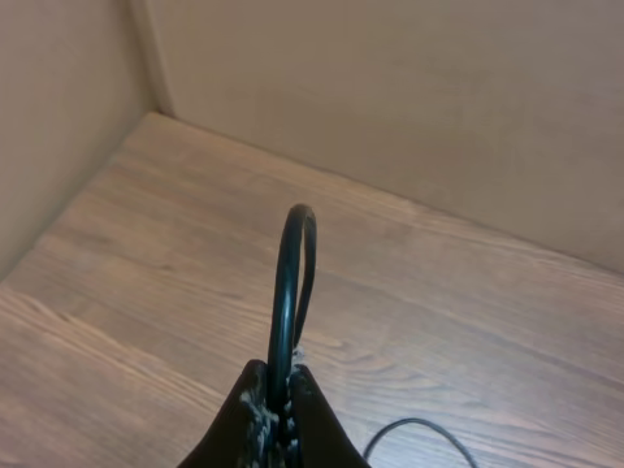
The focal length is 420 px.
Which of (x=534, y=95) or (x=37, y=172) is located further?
(x=37, y=172)

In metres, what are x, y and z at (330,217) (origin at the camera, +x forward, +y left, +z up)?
(0.658, -0.028, 0.025)

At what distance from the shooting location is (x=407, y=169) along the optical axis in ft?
2.079

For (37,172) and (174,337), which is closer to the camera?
(174,337)

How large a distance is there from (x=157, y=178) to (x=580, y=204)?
61.4cm

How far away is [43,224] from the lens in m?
0.628

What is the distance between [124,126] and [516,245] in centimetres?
67.8

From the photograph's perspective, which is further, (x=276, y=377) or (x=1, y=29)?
(x=1, y=29)

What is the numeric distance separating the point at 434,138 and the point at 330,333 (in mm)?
292

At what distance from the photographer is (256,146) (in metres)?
0.729

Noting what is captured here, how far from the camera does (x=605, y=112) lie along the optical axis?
46.0cm

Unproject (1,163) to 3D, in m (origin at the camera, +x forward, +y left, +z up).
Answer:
(0.527, 0.409, 0.094)

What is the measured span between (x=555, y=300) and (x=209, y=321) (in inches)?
18.71

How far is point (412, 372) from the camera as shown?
0.539 metres

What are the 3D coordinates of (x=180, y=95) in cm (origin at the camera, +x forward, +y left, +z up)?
(70.6, 22.5, 23.6)

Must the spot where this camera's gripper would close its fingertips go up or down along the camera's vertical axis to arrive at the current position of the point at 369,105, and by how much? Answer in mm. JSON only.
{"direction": "up", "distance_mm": 205}

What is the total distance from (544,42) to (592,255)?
0.340m

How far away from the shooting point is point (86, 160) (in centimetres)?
67.0

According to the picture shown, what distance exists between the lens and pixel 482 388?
534mm

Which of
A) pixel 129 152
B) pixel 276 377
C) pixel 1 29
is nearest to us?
pixel 276 377

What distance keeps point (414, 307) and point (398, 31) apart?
0.346 metres

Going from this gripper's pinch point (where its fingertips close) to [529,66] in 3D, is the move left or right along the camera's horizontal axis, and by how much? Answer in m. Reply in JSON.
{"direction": "right", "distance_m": 0.234}

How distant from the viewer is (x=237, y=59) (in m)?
0.596

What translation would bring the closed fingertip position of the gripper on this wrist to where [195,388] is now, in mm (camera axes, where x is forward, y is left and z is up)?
(419, 137, -157)

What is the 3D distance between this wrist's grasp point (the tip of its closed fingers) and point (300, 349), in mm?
462

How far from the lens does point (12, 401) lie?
491mm

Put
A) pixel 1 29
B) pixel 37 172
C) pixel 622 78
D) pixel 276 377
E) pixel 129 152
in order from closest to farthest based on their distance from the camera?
pixel 276 377, pixel 622 78, pixel 1 29, pixel 37 172, pixel 129 152
